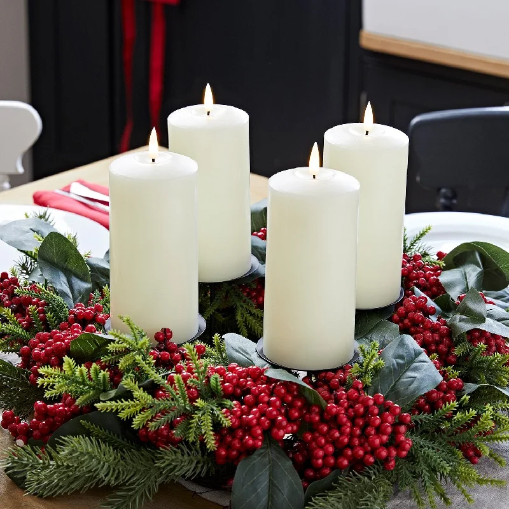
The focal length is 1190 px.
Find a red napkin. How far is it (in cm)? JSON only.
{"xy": [73, 203], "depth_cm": 148.9}
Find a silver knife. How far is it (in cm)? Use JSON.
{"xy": [83, 200], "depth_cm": 151.0}
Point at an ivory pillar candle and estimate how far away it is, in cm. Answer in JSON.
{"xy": [311, 268], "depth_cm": 90.9}
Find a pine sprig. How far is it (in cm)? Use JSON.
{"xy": [177, 405], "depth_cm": 89.2}
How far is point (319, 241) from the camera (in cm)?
90.1
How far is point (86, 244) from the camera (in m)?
1.371
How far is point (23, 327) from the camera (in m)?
1.039
